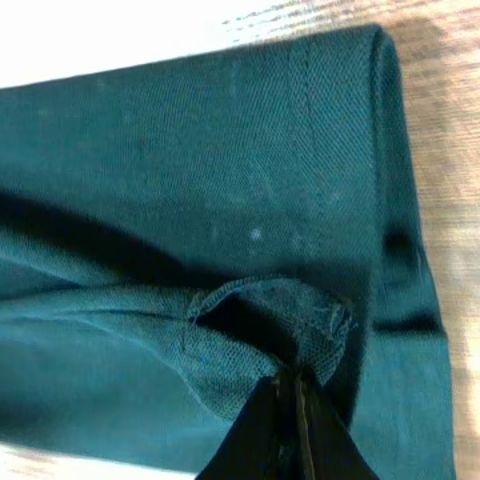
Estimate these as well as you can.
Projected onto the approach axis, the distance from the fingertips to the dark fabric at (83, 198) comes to seven centimetres.
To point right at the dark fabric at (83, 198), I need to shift seven centimetres left and two centimetres up.
